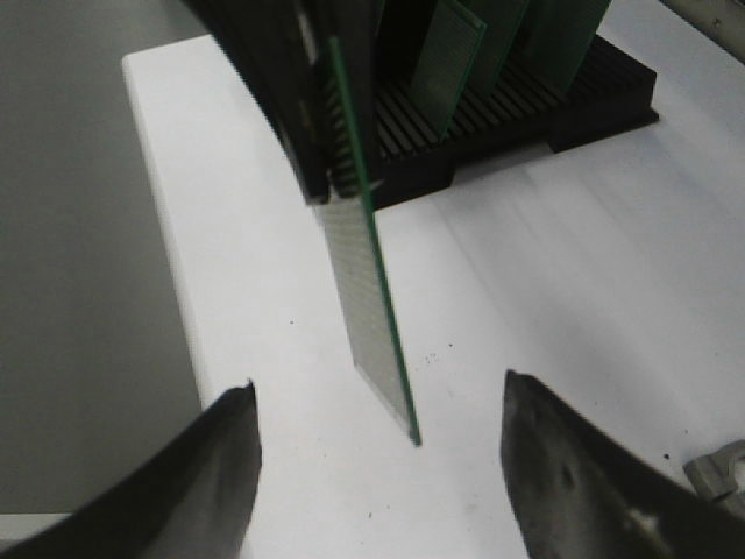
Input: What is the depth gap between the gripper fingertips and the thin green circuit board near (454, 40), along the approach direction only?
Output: Looks like 30.0 centimeters.
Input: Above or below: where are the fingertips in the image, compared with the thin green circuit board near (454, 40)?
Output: The fingertips appear below the thin green circuit board near (454, 40) in the image.
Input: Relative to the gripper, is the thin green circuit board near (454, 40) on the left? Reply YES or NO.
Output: NO
